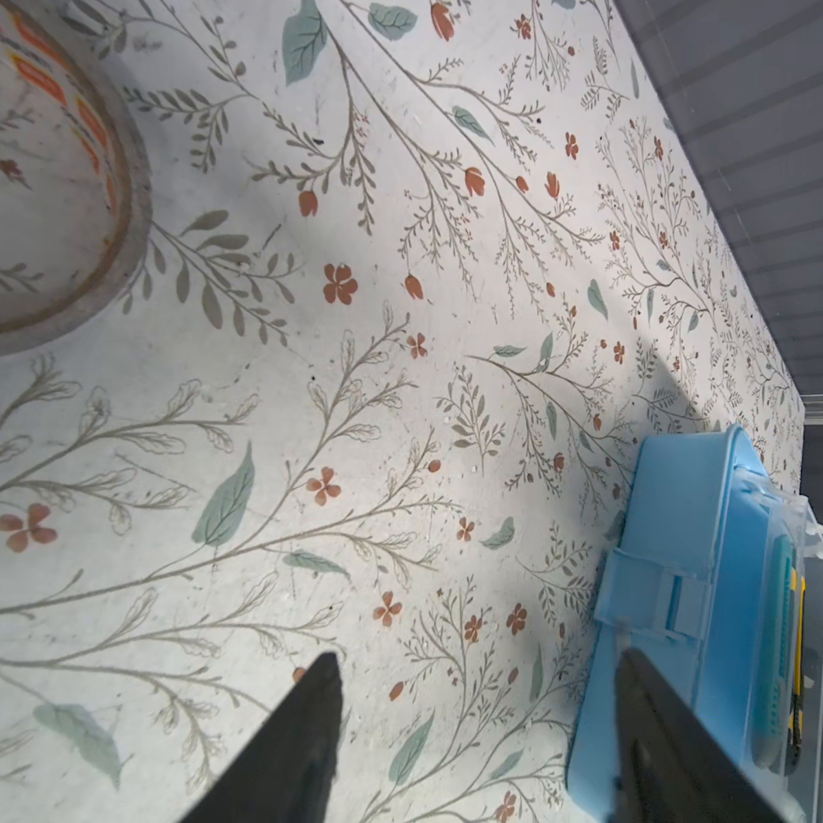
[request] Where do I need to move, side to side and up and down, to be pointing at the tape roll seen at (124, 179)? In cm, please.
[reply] 9.5 to the left and 8.5 up
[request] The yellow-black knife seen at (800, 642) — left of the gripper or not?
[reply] no
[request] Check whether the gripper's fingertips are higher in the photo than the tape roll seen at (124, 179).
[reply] no
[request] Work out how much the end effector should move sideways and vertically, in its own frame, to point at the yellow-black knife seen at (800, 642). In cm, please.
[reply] 26.6 to the right and 23.7 down
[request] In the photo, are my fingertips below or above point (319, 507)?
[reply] below
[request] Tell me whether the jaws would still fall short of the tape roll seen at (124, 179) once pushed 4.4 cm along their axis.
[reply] yes
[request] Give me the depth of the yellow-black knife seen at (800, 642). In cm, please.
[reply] 37.5
